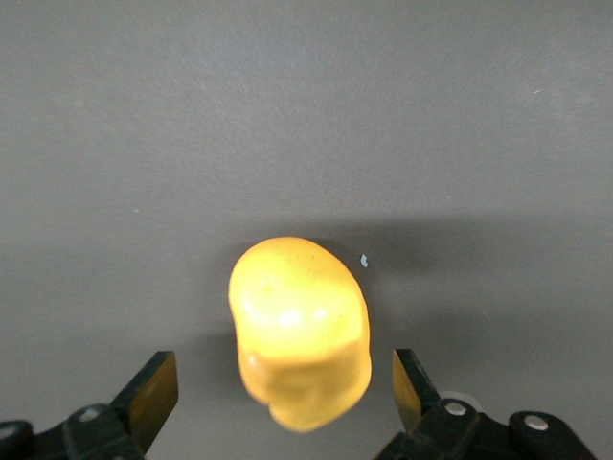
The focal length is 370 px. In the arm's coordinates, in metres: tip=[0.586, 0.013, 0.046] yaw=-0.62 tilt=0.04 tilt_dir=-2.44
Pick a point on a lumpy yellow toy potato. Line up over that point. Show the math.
Lumpy yellow toy potato: pixel (297, 301)
Where the gripper would land: (286, 374)
Offset right in the picture ≈ 0.006 m
Offset up in the picture ≈ 0.035 m
Picture right, in the arm's axes = (cos(yaw), sin(yaw)) = (cos(-0.62), sin(-0.62)) = (0.814, -0.581)
Picture up, in the arm's axes = (-sin(yaw), cos(yaw)) = (0.581, 0.814)
Move = offset right · picture right + offset up · picture up = 0.006 · (0.814, -0.581) + 0.035 · (0.581, 0.814) = (0.025, 0.025) m
Goal = tip + move = (0.586, 0.013) + (0.025, 0.025) = (0.611, 0.038) m
Length of the move = √(0.025² + 0.025²) = 0.035 m
Lined up already (within 0.02 m)? 0.035 ≥ 0.02, so no
